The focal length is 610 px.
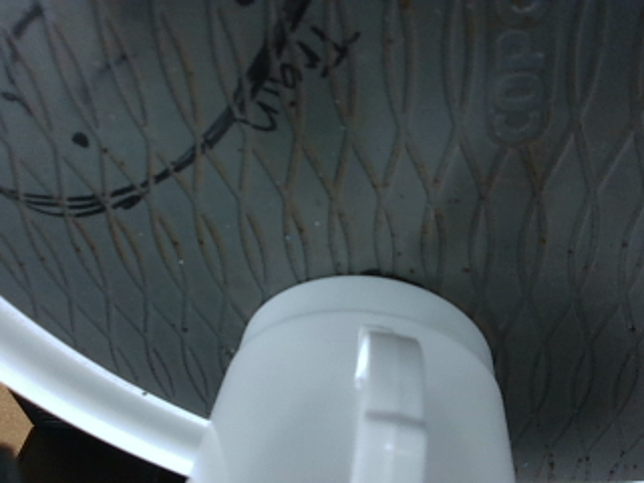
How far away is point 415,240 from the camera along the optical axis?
0.130 meters

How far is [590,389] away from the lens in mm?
153

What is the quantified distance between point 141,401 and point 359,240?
8.7 centimetres

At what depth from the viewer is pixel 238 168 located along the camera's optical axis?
0.123 metres

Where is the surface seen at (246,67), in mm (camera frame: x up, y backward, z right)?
(31, -109, -15)

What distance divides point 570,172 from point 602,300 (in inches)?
1.40

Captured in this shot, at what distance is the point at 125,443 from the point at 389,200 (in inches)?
4.26

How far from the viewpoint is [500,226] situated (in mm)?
124

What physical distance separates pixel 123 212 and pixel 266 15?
5.7cm

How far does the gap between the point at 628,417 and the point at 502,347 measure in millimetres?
42

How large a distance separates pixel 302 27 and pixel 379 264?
0.179 ft

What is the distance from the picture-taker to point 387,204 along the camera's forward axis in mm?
124

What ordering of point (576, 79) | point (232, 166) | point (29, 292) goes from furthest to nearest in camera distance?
point (29, 292), point (232, 166), point (576, 79)

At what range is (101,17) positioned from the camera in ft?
0.349

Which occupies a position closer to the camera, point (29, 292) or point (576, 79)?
point (576, 79)

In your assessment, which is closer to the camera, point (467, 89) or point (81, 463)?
point (467, 89)

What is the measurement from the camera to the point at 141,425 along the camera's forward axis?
17.5 cm

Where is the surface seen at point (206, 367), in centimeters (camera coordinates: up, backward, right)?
(-3.4, -16.7, -3.4)

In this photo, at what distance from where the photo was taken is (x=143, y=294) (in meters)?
0.151

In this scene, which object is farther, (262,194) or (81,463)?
(81,463)

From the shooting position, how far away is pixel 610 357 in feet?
0.475

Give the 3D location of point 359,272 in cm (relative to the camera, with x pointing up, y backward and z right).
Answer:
(-0.7, -13.8, 0.6)

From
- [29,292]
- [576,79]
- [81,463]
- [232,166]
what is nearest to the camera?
[576,79]
